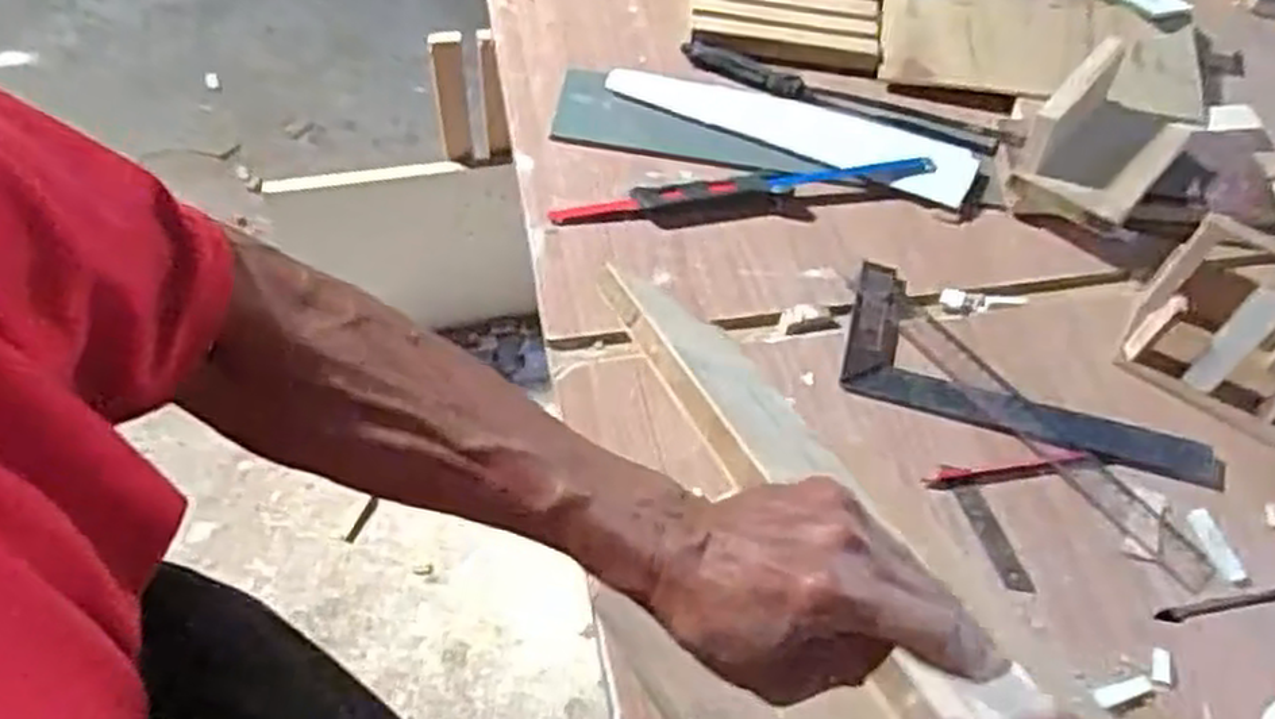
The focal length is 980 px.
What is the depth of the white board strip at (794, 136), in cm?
81.3
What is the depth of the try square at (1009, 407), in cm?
68.7
